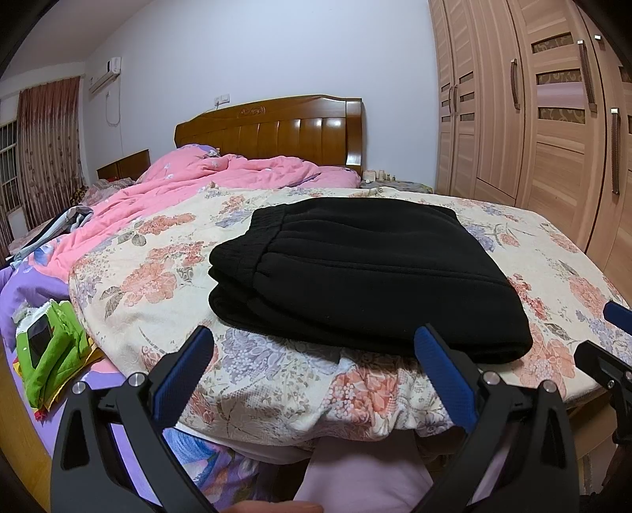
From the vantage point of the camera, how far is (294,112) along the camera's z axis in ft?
5.452

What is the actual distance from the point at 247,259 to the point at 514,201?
93.7 centimetres

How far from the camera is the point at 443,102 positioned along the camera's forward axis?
1.322 meters

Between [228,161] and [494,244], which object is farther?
[228,161]

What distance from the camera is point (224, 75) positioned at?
1657 millimetres

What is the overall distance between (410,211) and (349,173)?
1.337m

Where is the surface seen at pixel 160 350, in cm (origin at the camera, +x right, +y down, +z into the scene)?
(-15.6, 9.2, 20.0)

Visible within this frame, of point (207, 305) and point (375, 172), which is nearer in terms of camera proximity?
point (207, 305)

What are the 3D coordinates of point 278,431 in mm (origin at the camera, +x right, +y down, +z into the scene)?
(-31, 144, 168)

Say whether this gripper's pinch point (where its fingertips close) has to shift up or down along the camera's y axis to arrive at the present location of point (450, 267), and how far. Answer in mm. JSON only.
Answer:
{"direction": "up", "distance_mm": 28}

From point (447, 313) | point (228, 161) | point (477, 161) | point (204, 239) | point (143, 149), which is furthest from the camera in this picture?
point (143, 149)

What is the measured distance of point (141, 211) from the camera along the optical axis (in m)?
0.786

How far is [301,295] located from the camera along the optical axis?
18.1 centimetres

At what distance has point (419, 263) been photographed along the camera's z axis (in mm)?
191

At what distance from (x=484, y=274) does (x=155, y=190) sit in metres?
1.342

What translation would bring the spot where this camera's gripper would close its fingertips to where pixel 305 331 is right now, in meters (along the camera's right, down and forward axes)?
(-0.006, 0.021, 0.054)

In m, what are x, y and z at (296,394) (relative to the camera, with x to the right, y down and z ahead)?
(-0.014, 0.103, 0.166)

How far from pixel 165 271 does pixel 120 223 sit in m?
0.605

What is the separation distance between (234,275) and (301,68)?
6.823ft

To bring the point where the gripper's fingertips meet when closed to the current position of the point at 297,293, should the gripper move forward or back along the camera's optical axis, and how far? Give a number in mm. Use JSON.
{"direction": "forward", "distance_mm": 52}

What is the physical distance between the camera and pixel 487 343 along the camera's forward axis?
145mm

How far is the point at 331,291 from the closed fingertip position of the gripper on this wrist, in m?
0.053

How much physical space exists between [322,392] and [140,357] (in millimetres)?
193

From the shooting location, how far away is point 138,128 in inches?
80.62

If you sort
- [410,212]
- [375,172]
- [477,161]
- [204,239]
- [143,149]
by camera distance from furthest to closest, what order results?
1. [143,149]
2. [375,172]
3. [477,161]
4. [204,239]
5. [410,212]

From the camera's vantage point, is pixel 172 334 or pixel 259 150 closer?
pixel 172 334

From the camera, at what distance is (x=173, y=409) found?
63mm
